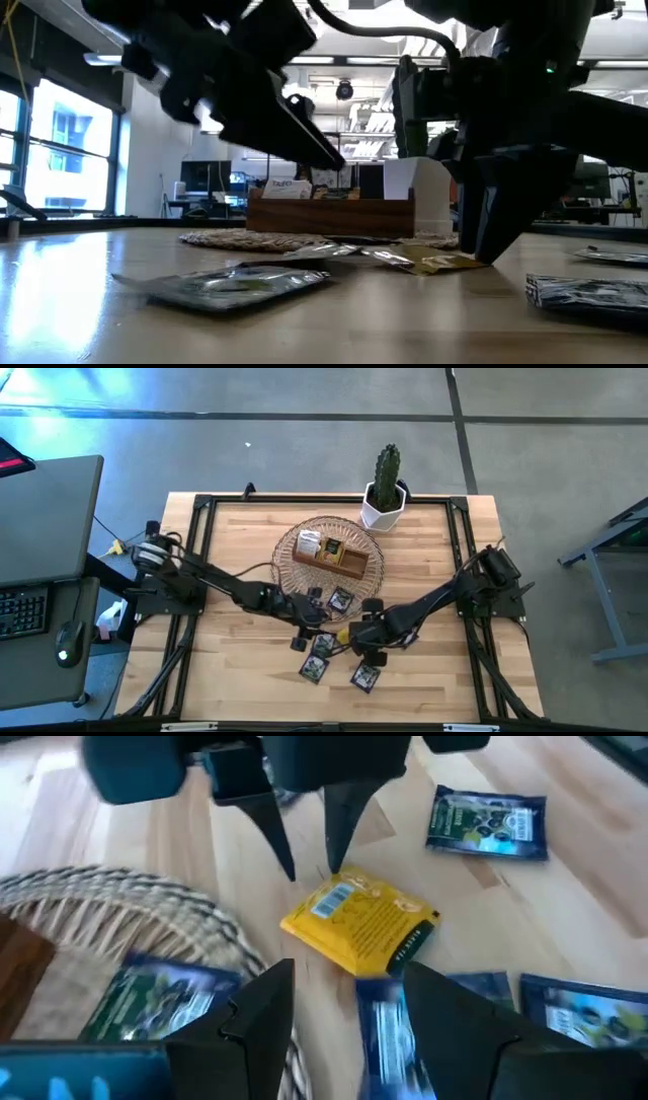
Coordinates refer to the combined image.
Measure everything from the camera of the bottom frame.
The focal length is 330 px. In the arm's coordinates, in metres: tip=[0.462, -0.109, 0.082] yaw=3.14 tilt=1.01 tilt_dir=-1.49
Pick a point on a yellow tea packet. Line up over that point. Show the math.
Yellow tea packet: pixel (361, 923)
Going straight down, the gripper lands at: (363, 1034)
Gap right in the picture ≈ 0.003 m
Gap up in the picture ≈ 0.059 m
Picture right, in the arm's axes = (cos(yaw), sin(yaw)) = (cos(3.14), sin(3.14)) = (-1.000, 0.002)
Picture up, in the arm's axes = (-sin(yaw), cos(yaw)) = (-0.002, -1.000)
Move = gap right × picture right + gap up × picture up = 0.003 × (-1.000, 0.002) + 0.059 × (-0.002, -1.000) = (-0.003, -0.059) m
Target = tip + move = (0.462, -0.109) + (-0.003, -0.059) = (0.459, -0.168) m
Length of the move = √((-0.003)² + (-0.059)²) = 0.059 m
Lined up before the move (within 0.02 m)? 0.059 ≥ 0.02, so no
